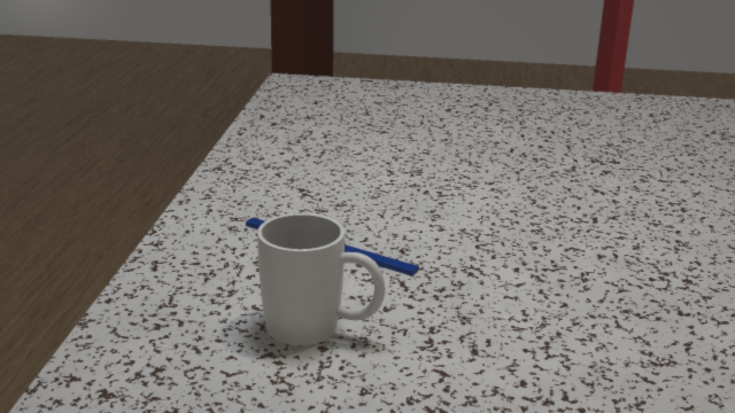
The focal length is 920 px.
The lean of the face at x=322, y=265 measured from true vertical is 1 deg.
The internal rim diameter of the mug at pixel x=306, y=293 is 72 millimetres.
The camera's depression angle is 24 deg.
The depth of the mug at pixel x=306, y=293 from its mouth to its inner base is 96 millimetres.
